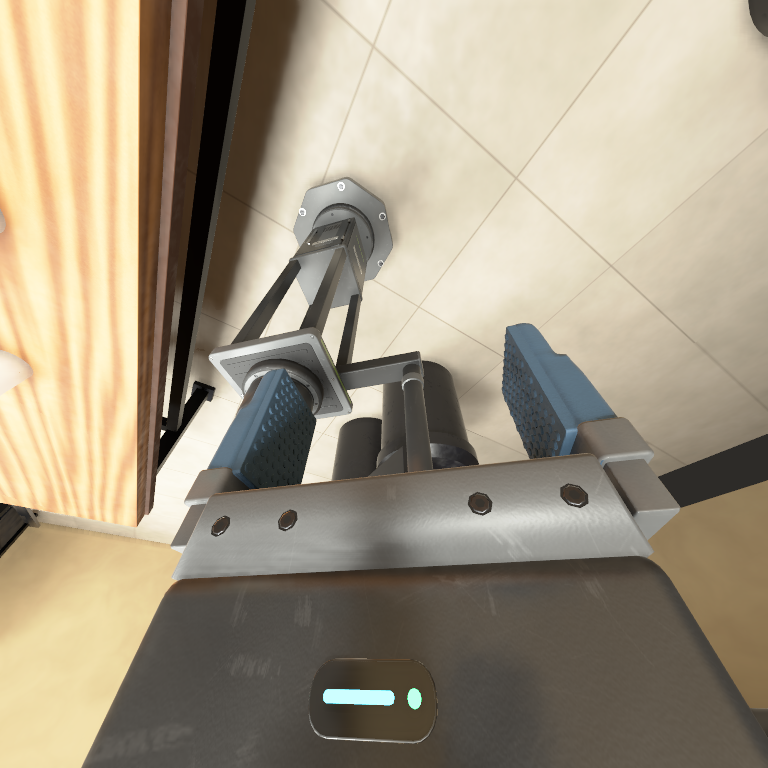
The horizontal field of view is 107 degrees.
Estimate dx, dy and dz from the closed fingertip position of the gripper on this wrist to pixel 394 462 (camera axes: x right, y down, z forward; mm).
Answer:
(37, 322, 1016)

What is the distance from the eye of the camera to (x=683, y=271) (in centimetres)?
124.4

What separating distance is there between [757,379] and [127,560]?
613.2 cm

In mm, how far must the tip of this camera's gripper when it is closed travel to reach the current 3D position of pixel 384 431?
1299

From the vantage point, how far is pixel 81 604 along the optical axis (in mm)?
3118

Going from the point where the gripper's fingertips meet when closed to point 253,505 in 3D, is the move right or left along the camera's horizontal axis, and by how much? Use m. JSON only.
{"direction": "left", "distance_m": 0.039}

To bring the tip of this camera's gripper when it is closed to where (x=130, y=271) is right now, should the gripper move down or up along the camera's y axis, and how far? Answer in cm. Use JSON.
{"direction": "up", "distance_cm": 19.5}

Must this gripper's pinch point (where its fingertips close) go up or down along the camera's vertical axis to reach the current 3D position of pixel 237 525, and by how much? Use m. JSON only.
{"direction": "down", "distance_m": 0.036}

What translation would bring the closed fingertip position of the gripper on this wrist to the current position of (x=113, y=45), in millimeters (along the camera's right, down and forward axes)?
(-310, -379, 186)

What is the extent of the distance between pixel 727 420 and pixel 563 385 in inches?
116.08

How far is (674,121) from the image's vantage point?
0.917 m

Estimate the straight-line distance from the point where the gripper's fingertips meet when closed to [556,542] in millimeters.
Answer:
90

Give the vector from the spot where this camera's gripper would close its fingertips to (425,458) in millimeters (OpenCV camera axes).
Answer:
(46, 95, 219)

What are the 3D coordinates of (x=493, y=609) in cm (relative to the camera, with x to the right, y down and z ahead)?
(1.8, 3.6, 4.5)

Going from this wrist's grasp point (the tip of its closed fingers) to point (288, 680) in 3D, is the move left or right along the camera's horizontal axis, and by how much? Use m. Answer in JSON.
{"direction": "left", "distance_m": 0.021}

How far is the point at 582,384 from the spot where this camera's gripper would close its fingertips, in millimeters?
72

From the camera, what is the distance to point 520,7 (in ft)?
2.520

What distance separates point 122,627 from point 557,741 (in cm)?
508.4

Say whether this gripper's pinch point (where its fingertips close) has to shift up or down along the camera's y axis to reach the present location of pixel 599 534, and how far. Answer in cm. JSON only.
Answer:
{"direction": "down", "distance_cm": 2.8}

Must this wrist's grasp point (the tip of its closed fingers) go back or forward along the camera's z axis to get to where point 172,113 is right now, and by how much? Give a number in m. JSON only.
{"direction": "forward", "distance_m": 0.267}
